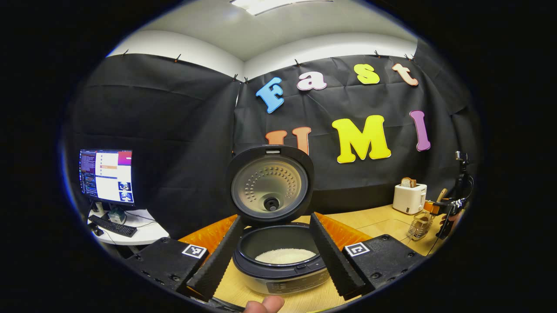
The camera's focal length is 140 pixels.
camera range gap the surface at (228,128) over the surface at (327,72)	23.7 cm
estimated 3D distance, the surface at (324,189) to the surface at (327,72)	87.5 cm
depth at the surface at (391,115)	54.6 cm
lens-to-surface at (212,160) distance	86.4 cm
